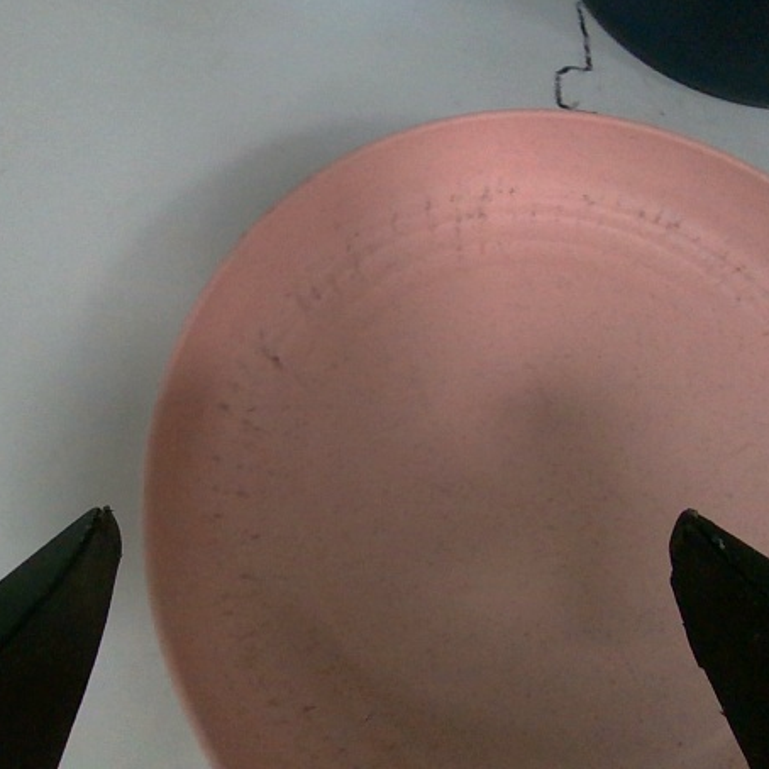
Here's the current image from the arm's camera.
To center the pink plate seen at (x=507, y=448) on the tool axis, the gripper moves 0.047m right and 0.050m down.
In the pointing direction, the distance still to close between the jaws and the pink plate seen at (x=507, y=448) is 0.085m.
